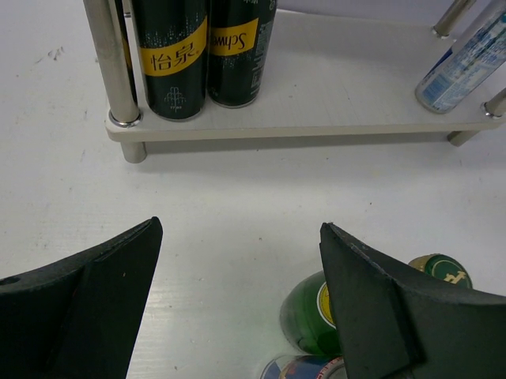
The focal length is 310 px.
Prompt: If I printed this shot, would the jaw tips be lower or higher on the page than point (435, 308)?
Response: The jaw tips are higher in the shot.

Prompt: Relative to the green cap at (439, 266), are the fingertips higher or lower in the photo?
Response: The fingertips are higher in the photo.

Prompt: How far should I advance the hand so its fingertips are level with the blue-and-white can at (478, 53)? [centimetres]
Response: The forward distance from the fingertips along the approach axis to the blue-and-white can at (478, 53) is 23.1cm.

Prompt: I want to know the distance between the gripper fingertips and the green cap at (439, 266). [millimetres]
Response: The distance separating the green cap at (439, 266) from the fingertips is 96mm.

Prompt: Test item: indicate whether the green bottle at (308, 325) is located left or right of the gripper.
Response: For alignment with the green bottle at (308, 325), the direction of travel is right.

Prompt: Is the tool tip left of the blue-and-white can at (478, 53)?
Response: yes

